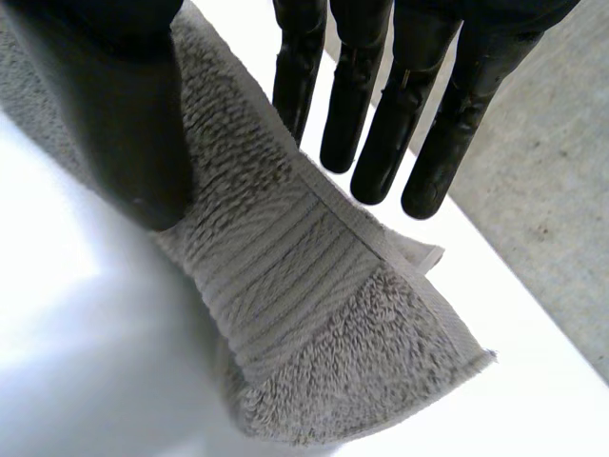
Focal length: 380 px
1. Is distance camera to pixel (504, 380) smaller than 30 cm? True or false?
false
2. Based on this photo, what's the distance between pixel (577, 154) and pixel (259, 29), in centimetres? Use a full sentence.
Between pixel (577, 154) and pixel (259, 29), the distance is 51.6 cm.
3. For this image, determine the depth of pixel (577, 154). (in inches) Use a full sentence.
The z-distance from the camera to pixel (577, 154) is 21.3 in.
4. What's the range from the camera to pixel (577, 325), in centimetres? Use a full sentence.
From the viewpoint of this photo, pixel (577, 325) is 55.5 cm away.
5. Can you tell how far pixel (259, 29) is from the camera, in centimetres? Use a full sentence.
The estimated depth of pixel (259, 29) from the camera is 59.4 cm.
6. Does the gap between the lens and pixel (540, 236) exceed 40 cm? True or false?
true
